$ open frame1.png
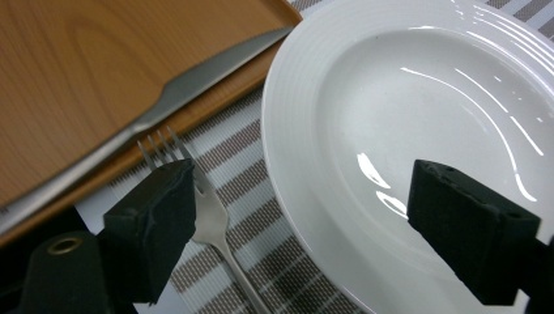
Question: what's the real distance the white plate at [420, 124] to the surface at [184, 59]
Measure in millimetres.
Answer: Straight line: 159 mm.

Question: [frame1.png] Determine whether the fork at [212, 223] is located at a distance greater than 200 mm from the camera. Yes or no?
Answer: No.

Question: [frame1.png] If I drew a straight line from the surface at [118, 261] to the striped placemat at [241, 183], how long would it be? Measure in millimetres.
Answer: About 97 mm.

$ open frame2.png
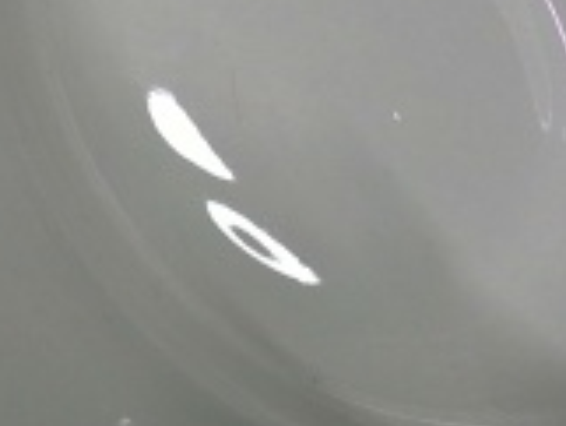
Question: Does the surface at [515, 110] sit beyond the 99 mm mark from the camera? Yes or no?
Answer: Yes.

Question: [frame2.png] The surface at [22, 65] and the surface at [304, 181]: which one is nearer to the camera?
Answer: It's the surface at [22, 65].

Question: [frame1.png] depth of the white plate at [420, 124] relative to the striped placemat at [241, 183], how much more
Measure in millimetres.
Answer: 25 mm, approximately.

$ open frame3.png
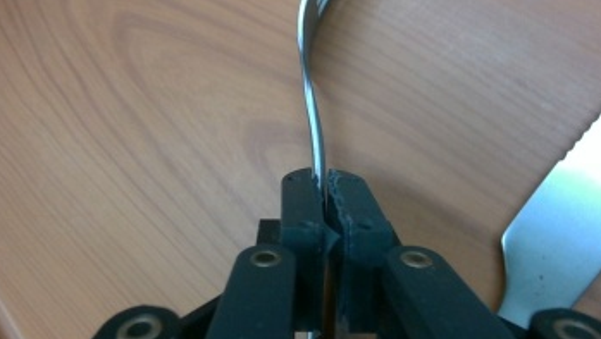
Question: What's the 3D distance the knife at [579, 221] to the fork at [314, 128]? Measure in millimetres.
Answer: They're about 74 mm apart.

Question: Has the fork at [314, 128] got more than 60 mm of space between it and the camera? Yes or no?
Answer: Yes.

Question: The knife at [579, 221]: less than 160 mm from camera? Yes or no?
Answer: Yes.

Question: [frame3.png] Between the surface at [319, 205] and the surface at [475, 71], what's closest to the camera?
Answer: Looks like the surface at [319, 205].

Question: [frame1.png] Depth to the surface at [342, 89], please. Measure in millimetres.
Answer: Roughly 175 mm.

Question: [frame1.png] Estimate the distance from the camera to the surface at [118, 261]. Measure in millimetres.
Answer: It's roughly 66 mm from the lens.

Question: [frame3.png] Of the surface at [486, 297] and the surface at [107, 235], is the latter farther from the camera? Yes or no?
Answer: Yes.

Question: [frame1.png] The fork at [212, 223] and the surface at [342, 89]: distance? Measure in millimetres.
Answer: Roughly 110 mm in a straight line.

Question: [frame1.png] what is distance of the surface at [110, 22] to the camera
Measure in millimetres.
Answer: Approximately 189 mm.

